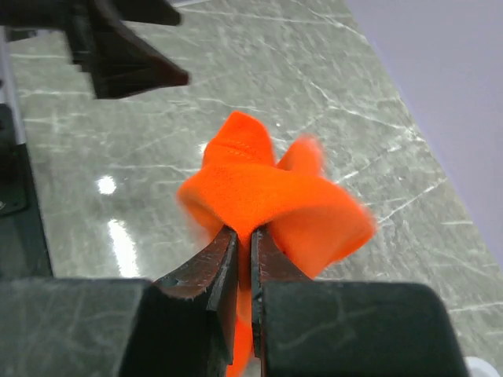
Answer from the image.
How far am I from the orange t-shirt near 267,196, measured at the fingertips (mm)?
roughly 18 mm
